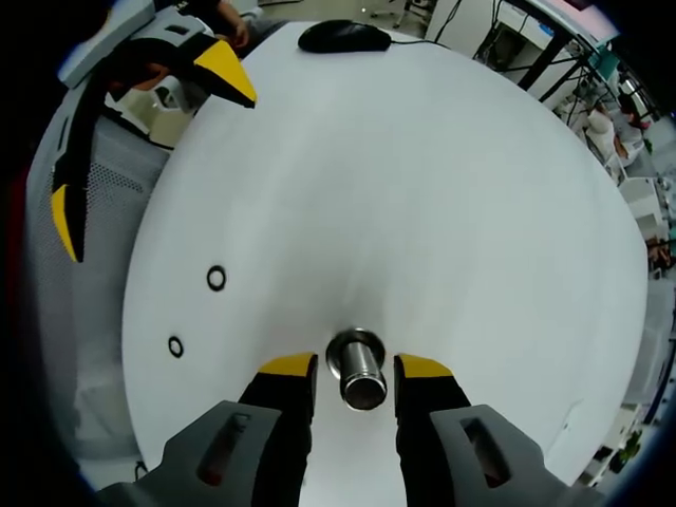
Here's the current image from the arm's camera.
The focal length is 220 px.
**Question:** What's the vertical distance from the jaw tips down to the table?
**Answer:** 0.016 m

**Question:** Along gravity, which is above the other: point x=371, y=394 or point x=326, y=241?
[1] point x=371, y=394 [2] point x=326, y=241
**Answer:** [1] point x=371, y=394

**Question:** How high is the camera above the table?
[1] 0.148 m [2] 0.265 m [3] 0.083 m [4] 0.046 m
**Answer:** [1] 0.148 m

